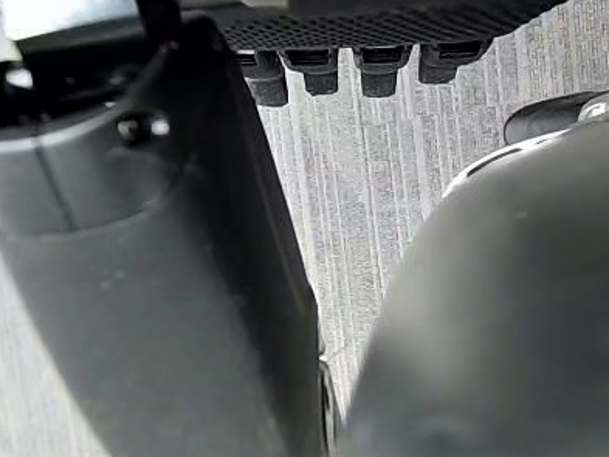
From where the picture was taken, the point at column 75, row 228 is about 5.2 cm away.
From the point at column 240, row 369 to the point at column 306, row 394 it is 1.6 cm.
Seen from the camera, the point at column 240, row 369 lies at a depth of 6.4 cm.
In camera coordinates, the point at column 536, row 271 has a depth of 7.8 cm.
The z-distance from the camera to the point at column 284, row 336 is 6.9 cm.
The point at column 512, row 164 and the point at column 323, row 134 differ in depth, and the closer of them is the point at column 512, row 164.
